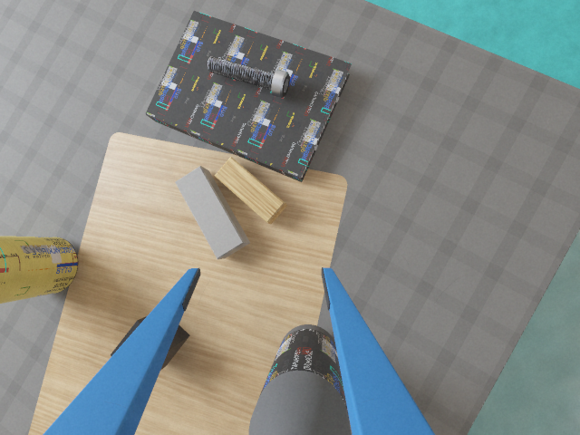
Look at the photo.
The camera's distance to the book at column 246, row 104 is greater than its distance to the bottle at column 303, row 388 by 13.1 centimetres.
The vector from the bottle at column 303, row 388 to the bolt at column 251, row 75 has a length of 27.5 centimetres.
Of the block at column 250, row 190 and the spot at column 44, row 71, the camera is closer to the block at column 250, row 190.
The distance from the camera to the bolt at column 251, row 75 is 27.5 centimetres.
The depth of the spot at column 313, row 42 is 31.2 centimetres.
The spot at column 408, row 362 sits 27.0 centimetres from the camera.
The spot at column 288, row 314 lies at roughly 28.8 centimetres from the camera.
In this image, the depth of the spot at column 262, row 122 is roughly 28.9 centimetres.
